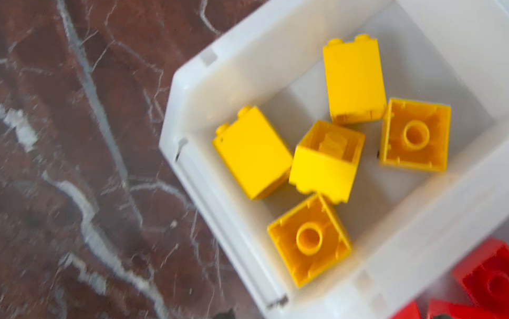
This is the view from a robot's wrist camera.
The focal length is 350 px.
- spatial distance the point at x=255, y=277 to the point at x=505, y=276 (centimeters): 13
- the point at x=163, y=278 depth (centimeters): 25
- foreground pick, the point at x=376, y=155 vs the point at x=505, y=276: point at x=505, y=276
